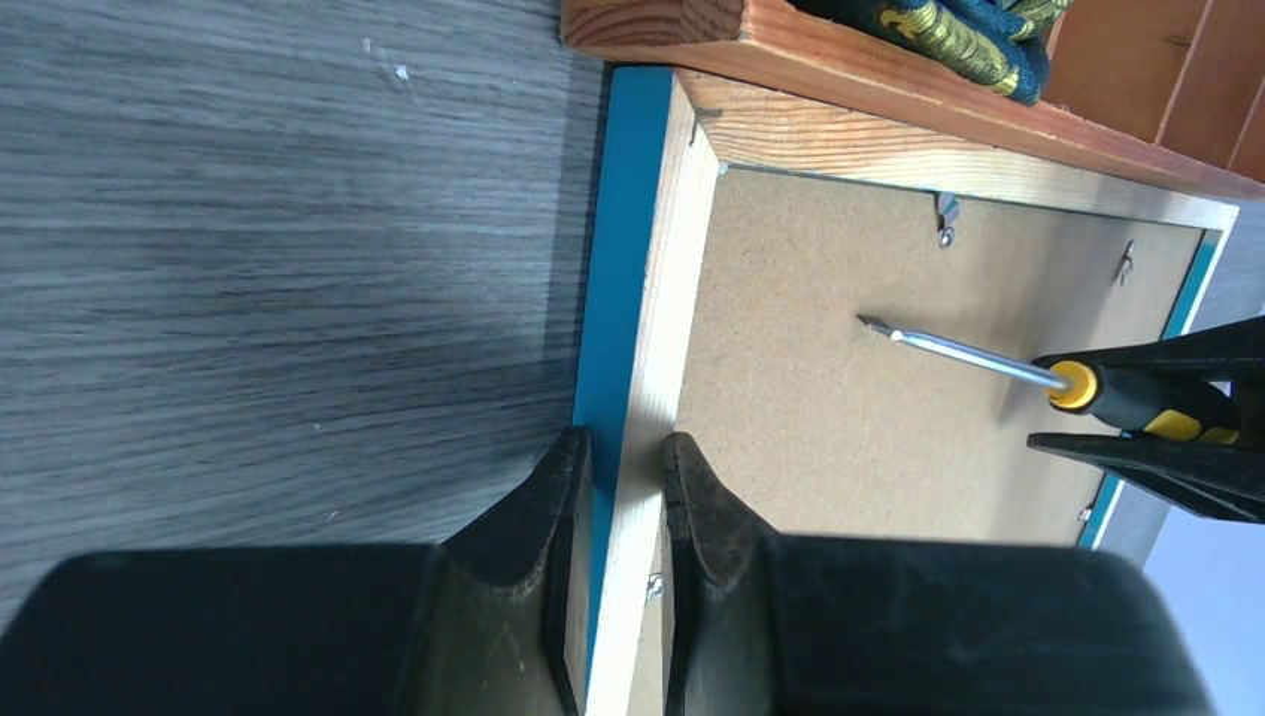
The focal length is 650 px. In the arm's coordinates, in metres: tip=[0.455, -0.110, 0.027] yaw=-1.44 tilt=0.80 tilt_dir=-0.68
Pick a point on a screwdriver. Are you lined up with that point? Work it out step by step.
Screwdriver: at (1165, 406)
Going straight down, the gripper lands at: (621, 439)
Offset right in the image ≈ 0.230 m
Offset up in the image ≈ -0.035 m (measured parallel to the ground, though from here the point appears above the landing spot)
Image right, in the arm's axes = (cos(yaw), sin(yaw)) = (cos(-1.44), sin(-1.44)) = (0.130, -0.991)
Image up, in the arm's axes = (-sin(yaw), cos(yaw)) = (0.991, 0.130)
Move = offset right × image right + offset up × image up = 0.230 × (0.130, -0.991) + (-0.035) × (0.991, 0.130) = (-0.005, -0.232) m
Goal = tip + move = (0.455, -0.110) + (-0.005, -0.232) = (0.450, -0.342) m
Distance to move = √((-0.005)² + (-0.232)²) = 0.232 m
Lined up (within 0.02 m)? 0.232 ≥ 0.02, so no
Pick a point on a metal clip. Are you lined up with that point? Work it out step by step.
Metal clip: at (946, 202)
Going straight down, the gripper lands at: (621, 439)
Offset right in the image ≈ 0.122 m
Offset up in the image ≈ 0.046 m
Image right, in the arm's axes = (cos(yaw), sin(yaw)) = (cos(-1.44), sin(-1.44)) = (0.130, -0.991)
Image up, in the arm's axes = (-sin(yaw), cos(yaw)) = (0.991, 0.130)
Move = offset right × image right + offset up × image up = 0.122 × (0.130, -0.991) + 0.046 × (0.991, 0.130) = (0.061, -0.115) m
Goal = tip + move = (0.455, -0.110) + (0.061, -0.115) = (0.516, -0.225) m
Distance to move = √(0.061² + (-0.115)²) = 0.130 m
Lined up (within 0.02 m)? 0.130 ≥ 0.02, so no
